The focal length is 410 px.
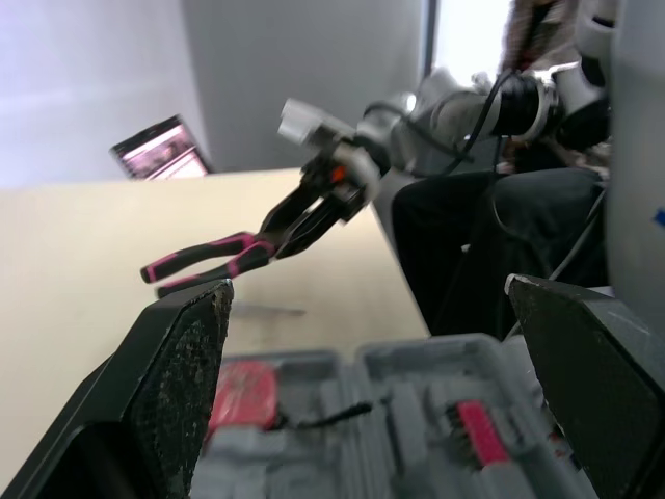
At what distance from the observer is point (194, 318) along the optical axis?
0.078 metres

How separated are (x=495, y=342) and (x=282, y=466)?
182mm

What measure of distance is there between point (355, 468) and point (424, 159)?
271mm

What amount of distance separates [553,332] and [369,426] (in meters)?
0.217

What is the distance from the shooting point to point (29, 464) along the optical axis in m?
0.054

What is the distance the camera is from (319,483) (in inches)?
9.57

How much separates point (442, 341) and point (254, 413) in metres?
0.158

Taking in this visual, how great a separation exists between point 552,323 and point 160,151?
1010 mm

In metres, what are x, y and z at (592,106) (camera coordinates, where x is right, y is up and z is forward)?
(0.223, 0.128, 0.351)

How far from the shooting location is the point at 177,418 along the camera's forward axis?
2.67 inches

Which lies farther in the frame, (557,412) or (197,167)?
(197,167)

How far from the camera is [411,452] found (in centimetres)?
25.8

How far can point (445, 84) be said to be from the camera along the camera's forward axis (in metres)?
0.376

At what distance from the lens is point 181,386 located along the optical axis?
0.070 metres

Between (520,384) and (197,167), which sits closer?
(520,384)

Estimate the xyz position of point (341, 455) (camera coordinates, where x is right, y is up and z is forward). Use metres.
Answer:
(0.003, -0.129, 0.258)

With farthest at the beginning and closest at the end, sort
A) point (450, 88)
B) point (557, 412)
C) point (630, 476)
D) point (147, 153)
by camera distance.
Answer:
point (147, 153) → point (450, 88) → point (557, 412) → point (630, 476)

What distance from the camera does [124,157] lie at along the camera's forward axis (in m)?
0.866

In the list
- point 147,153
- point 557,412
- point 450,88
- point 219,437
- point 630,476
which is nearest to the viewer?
point 630,476

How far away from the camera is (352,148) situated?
0.353 m

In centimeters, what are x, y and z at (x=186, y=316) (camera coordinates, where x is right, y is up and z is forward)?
(-2.7, -1.2, 7.4)

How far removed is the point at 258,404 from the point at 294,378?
0.116 feet

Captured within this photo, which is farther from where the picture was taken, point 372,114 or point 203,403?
point 372,114
